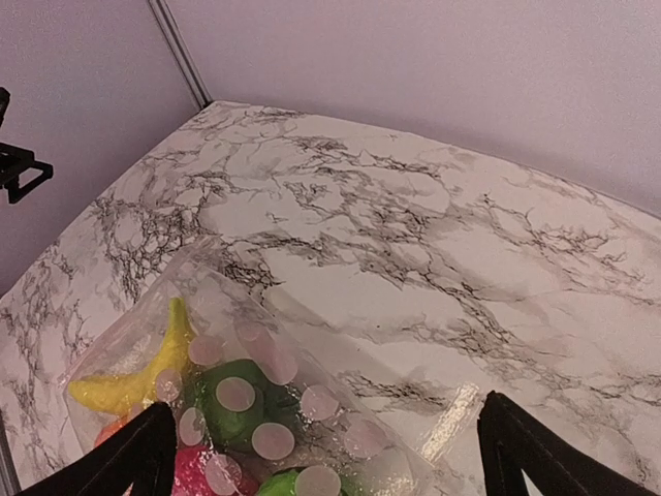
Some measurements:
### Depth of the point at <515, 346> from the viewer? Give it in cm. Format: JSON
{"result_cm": 25.5}

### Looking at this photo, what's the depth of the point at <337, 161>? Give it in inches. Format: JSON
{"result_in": 18.6}

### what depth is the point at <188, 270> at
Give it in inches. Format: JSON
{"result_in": 16.2}

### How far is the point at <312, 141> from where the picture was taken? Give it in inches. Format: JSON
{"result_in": 20.6}

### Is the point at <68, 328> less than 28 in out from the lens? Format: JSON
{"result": true}

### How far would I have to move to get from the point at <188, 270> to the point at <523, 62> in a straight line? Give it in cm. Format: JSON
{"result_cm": 45.5}

